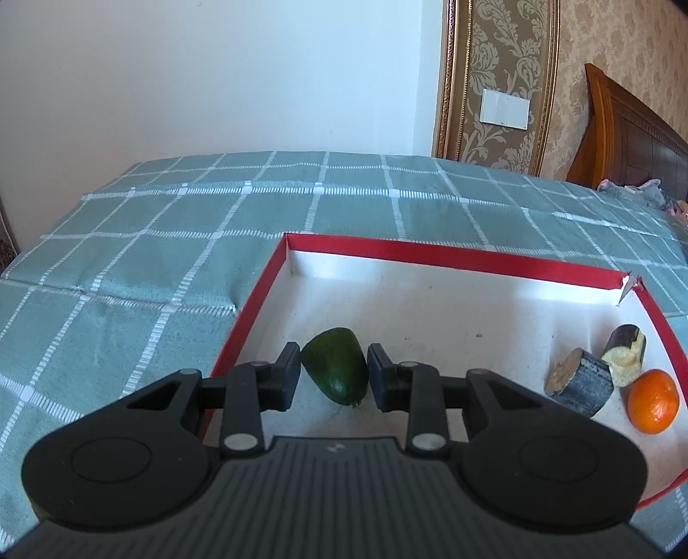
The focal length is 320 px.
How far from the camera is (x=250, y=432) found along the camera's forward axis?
2.53 inches

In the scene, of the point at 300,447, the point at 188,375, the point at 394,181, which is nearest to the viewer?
the point at 300,447

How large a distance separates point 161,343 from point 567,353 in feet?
0.925

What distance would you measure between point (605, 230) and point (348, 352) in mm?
463

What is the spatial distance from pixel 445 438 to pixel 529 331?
17.8 cm

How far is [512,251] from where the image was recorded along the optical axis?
291 millimetres

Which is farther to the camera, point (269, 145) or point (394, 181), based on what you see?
point (269, 145)

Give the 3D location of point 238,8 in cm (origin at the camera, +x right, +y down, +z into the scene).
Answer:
(-21.0, -57.2, 49.5)

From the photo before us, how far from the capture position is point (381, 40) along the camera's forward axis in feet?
1.984

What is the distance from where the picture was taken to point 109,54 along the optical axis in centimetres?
46.4

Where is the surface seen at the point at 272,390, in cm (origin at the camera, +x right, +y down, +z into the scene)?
(-2.0, 3.7, 9.4)

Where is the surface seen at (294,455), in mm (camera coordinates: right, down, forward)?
(-8, 37, 57)

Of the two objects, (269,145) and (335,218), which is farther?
(269,145)

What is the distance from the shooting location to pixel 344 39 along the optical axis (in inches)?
23.25

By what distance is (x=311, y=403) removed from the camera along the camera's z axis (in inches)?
6.23

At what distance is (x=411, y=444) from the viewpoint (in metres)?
0.061

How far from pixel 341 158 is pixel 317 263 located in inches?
12.12

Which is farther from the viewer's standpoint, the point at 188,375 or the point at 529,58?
the point at 529,58

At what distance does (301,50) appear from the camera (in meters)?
0.589

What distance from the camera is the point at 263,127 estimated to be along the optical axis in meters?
0.680

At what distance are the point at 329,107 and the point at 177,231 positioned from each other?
535mm

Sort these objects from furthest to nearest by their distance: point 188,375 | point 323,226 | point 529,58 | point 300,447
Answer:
1. point 529,58
2. point 323,226
3. point 188,375
4. point 300,447

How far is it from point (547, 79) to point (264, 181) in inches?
33.79
